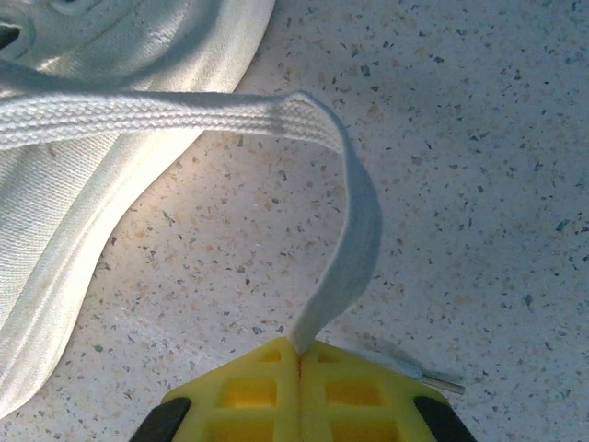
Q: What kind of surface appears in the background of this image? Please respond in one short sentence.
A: The background is a pale, speckled surface resembling terrazzo or stone.
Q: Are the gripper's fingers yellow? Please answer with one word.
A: Yes
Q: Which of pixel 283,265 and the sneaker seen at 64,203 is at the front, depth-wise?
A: the sneaker seen at 64,203
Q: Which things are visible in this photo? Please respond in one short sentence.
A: The photo shows part of a white shoe, a white lace with its tip, and a pair of gripper fingers on a speckled surface.
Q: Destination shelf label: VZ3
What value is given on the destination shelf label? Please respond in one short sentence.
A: The destination shelf label gives the value VZ3.
